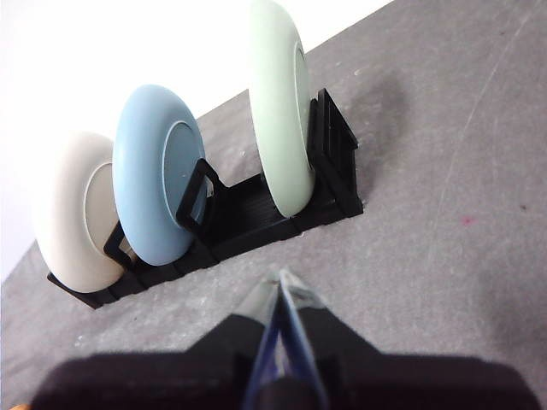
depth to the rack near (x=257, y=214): 17.9in
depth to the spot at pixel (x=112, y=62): 31.8in
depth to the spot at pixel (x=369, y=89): 20.0in
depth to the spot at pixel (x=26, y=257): 34.6in
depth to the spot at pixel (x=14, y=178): 41.6in
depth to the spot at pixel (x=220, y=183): 19.7in
